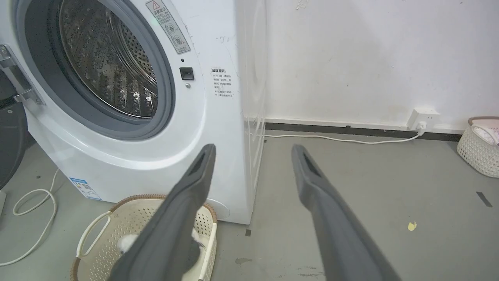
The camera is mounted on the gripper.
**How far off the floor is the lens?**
59.5 cm

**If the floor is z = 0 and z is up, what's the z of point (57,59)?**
48.7 cm

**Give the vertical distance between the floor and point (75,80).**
42.9 cm

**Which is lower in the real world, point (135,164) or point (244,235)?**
point (244,235)

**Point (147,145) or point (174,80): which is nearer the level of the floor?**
point (147,145)

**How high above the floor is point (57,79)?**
45.1 cm

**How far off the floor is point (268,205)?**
0.0 cm

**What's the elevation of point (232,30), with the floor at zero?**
54.7 cm

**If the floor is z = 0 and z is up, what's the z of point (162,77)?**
47.2 cm

